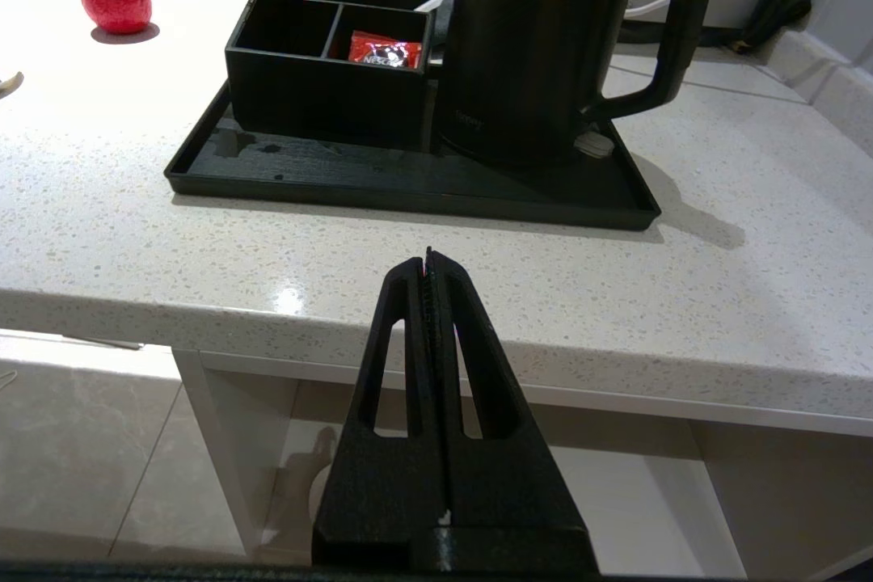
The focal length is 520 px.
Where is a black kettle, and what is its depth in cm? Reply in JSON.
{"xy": [529, 47], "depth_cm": 35.7}
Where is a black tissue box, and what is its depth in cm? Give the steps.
Pixel: (306, 94)
Edge pixels: (225, 56), (426, 80)
Size in the image = √((426 − 225)² + (80 − 56)²) = 202 px
Physical size ≈ 15.7 cm
Depth = focal length × physical size ÷ size in the image = 520 × 15.7 ÷ 202 = 40.4 cm
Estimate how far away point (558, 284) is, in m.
0.31
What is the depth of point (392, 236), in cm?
33.6
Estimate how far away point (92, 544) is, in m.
1.04
